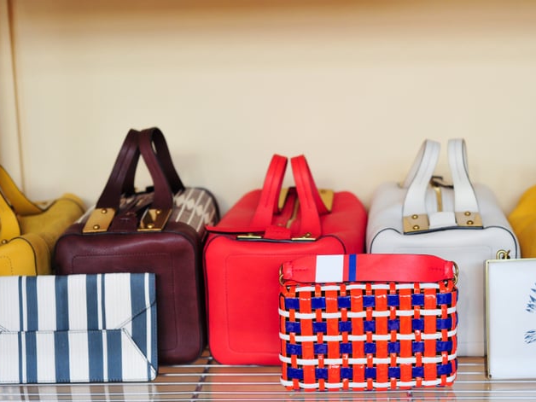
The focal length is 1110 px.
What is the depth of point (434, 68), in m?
1.733
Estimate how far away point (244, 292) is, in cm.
153.4
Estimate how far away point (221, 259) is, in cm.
152.8
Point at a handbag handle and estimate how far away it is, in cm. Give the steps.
Pixel: (369, 269)
Opposite edges: (280, 269), (456, 269)
Apparent size = 456 - 280 = 176 px
Physical size: about 22.7 cm
Distance = focal length * physical size / apparent size = 1110 * 22.7 / 176 = 143.2 cm
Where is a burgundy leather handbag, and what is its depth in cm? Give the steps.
Pixel: (148, 241)
Opposite edges: (128, 133), (186, 362)
Apparent size = sqrt((186 - 128)^2 + (362 - 133)^2) = 236 px
Physical size: about 32.9 cm
Distance = focal length * physical size / apparent size = 1110 * 32.9 / 236 = 154.7 cm
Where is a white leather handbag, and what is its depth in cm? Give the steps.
Pixel: (445, 230)
Opposite edges: (414, 161), (484, 352)
Apparent size = sqrt((484 - 414)^2 + (352 - 161)^2) = 203 px
Physical size: about 28.1 cm
Distance = focal length * physical size / apparent size = 1110 * 28.1 / 203 = 153.7 cm
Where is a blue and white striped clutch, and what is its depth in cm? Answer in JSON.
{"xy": [62, 328], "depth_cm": 151.5}
